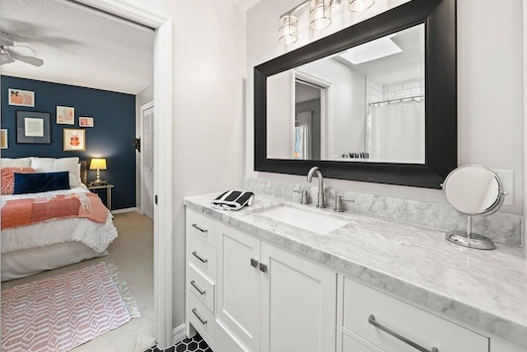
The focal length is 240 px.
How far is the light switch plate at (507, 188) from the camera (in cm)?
87.0
